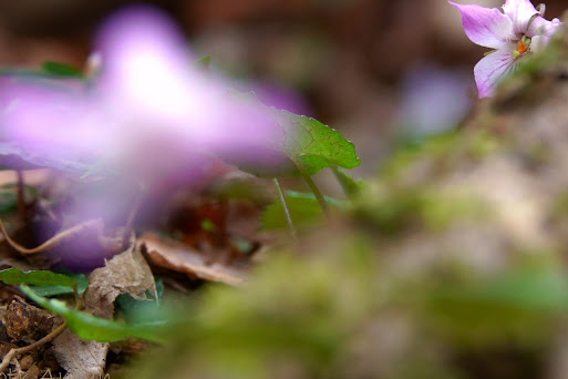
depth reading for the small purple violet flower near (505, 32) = 0.188 meters.
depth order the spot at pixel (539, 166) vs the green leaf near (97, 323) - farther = The green leaf near (97, 323).
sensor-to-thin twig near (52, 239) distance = 0.200 meters.
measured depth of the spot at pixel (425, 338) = 0.118 meters.
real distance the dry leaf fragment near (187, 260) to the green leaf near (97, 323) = 0.059 meters.
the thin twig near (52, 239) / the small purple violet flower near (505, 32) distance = 0.083 meters.
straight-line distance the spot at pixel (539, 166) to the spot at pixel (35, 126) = 0.114 meters.
